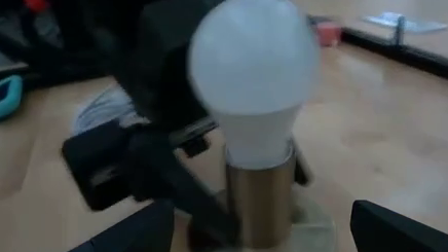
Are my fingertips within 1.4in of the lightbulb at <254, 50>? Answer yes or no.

No

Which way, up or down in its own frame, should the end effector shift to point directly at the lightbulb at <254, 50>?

Up

